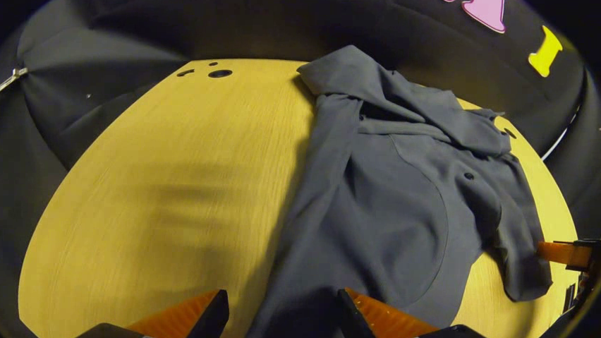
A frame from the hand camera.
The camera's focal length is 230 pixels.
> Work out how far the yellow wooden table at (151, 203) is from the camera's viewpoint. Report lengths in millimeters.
187 mm
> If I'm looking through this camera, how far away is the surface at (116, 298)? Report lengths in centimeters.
10.8 cm
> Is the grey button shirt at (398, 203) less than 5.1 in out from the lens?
nope
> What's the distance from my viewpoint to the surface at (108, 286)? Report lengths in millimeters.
114 mm
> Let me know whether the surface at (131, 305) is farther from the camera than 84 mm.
yep
